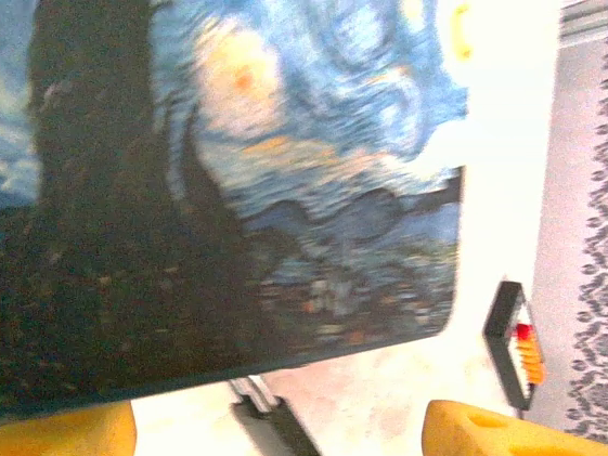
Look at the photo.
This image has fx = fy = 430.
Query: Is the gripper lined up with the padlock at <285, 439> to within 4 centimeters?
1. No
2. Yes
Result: 2
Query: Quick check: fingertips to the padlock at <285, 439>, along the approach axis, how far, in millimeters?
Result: 9 millimeters
